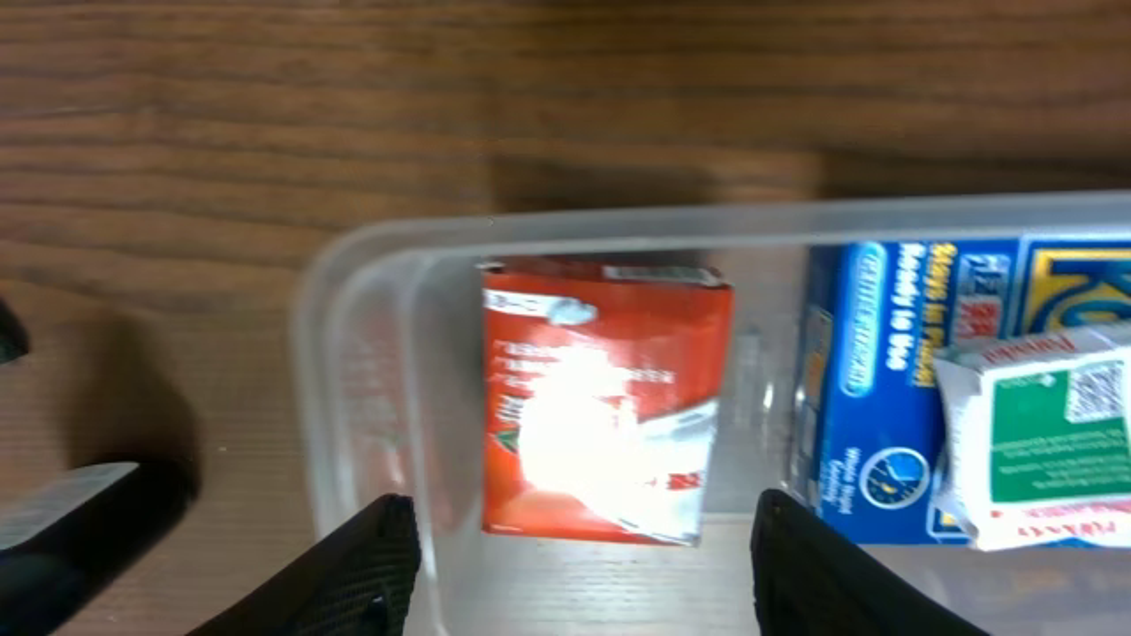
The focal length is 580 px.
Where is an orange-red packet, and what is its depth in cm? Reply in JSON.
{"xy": [607, 333], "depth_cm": 15.8}
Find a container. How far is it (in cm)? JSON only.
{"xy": [386, 315], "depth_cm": 20.2}
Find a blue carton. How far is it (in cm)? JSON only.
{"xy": [909, 297], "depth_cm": 16.1}
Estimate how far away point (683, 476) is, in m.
0.171
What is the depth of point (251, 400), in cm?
21.4
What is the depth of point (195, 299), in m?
0.205
